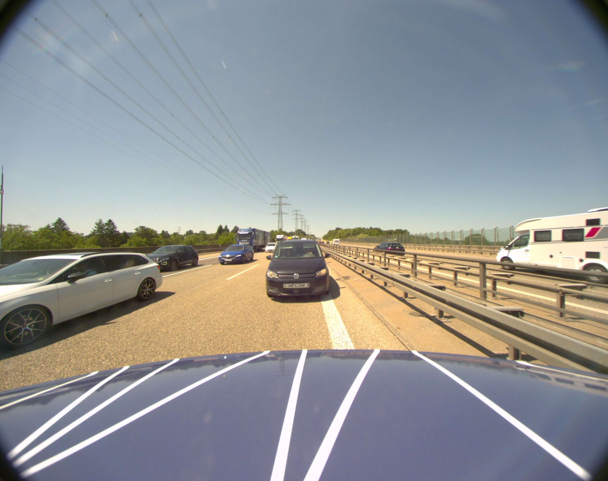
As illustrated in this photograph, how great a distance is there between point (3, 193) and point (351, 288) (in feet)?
62.2

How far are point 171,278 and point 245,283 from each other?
4.59 m

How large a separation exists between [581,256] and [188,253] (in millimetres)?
19930

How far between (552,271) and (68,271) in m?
17.0

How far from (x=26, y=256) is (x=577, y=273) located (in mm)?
28347

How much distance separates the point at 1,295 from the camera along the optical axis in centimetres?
351

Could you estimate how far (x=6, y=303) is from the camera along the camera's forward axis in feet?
10.8

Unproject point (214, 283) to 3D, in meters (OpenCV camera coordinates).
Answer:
(-3.82, 1.72, 9.02)

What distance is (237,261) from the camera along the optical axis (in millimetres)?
15371

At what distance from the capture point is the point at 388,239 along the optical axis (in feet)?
206

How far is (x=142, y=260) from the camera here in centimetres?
640

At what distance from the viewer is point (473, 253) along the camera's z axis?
3049 cm

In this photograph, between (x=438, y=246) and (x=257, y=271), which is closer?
(x=257, y=271)

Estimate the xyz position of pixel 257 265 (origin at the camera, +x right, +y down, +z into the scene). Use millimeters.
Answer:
(-3419, 1645, 15294)

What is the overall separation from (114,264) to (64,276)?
1.19 meters

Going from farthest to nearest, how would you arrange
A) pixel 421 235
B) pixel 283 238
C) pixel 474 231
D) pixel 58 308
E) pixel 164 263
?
pixel 283 238 > pixel 421 235 > pixel 474 231 > pixel 164 263 > pixel 58 308

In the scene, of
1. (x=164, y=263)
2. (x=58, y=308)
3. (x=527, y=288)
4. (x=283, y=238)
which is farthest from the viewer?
(x=283, y=238)

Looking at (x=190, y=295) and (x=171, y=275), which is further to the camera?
(x=171, y=275)

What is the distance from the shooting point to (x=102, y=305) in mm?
4693

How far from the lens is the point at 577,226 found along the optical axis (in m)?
8.82

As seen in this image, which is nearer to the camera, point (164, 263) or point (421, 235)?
point (164, 263)

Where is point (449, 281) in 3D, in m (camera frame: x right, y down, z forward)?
(5.71, 1.54, 8.48)

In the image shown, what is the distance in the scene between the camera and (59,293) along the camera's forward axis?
154 inches
